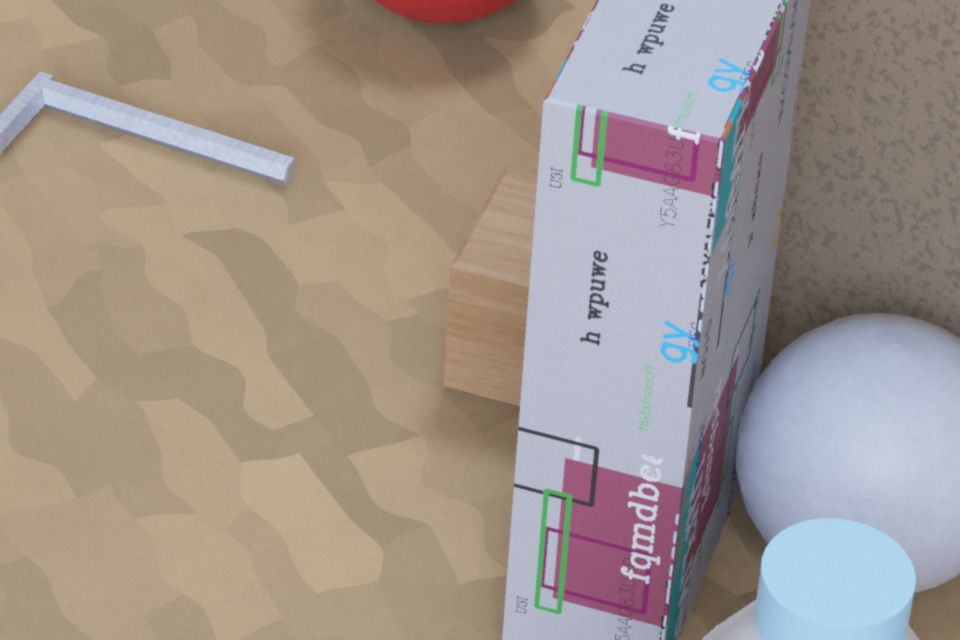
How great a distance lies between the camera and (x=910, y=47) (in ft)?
2.709

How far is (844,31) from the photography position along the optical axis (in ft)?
2.746

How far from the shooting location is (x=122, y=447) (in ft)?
2.907

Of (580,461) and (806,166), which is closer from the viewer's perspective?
(580,461)

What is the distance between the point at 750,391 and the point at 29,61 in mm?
253

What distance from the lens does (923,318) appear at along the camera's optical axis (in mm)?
867

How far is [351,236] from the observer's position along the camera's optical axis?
95.1cm

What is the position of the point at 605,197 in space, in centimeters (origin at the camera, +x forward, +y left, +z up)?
(74.5, -2.6, 2.5)

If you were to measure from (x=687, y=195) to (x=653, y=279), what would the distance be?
2.5 cm

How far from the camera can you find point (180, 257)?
0.941m

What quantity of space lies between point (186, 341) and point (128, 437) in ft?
0.126

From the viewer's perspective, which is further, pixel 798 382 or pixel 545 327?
pixel 798 382

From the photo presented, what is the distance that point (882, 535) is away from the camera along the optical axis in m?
0.709

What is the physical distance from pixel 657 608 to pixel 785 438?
0.049m

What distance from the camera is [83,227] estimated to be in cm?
94.9

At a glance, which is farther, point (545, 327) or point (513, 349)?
point (513, 349)

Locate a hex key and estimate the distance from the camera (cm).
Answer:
(141,128), 97.4 cm

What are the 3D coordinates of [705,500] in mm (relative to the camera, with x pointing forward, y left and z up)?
(830, -52, -41)
